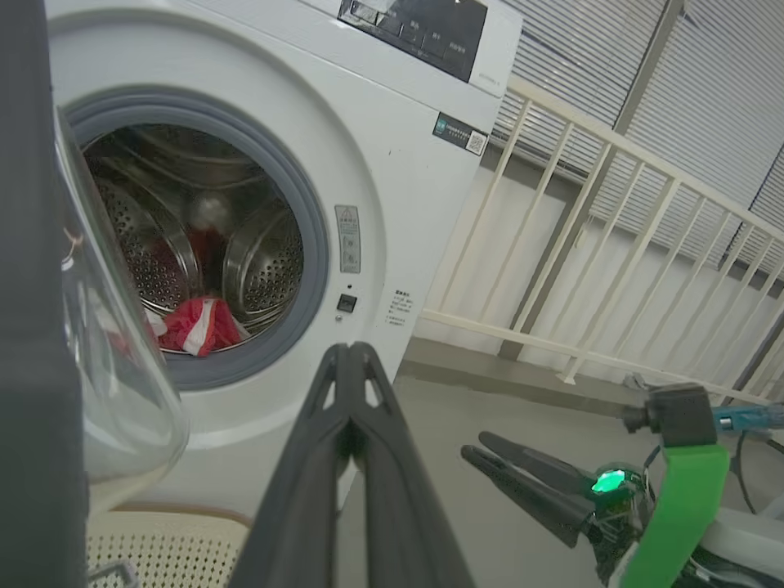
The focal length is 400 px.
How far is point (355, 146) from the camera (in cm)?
40.8
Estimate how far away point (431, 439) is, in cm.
105.6
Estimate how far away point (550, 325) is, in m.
1.582
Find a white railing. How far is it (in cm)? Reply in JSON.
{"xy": [745, 317], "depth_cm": 175.2}
